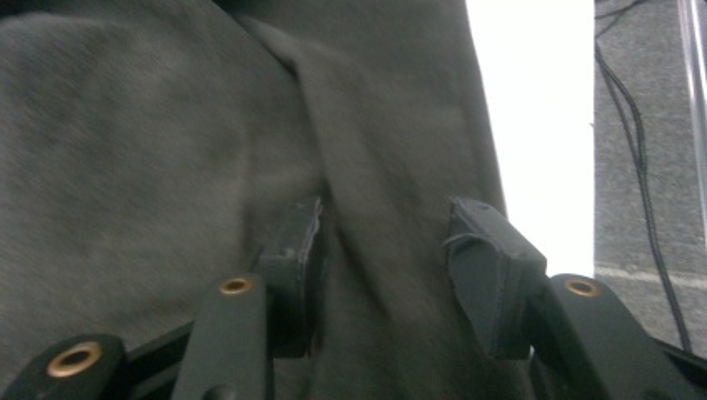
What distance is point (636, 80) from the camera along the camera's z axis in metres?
0.834

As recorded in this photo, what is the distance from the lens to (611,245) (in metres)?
0.752

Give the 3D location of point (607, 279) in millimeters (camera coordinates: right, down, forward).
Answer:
(524, 163, 739)

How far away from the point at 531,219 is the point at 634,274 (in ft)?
2.560

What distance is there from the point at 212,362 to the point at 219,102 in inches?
5.33

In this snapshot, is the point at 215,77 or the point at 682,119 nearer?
the point at 215,77

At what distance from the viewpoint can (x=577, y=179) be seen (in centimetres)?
15.5

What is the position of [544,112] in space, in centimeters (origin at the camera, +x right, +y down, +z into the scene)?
(8.6, -3.9, 16.3)

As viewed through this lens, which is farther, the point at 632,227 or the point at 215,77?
the point at 632,227

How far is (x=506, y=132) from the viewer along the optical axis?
163 millimetres

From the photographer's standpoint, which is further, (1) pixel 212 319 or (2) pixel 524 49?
(2) pixel 524 49

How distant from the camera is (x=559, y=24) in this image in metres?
0.173

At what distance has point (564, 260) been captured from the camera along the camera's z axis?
0.149 metres

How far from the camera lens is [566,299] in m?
0.063

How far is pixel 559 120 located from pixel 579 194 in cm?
3.4

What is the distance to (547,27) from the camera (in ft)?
0.567
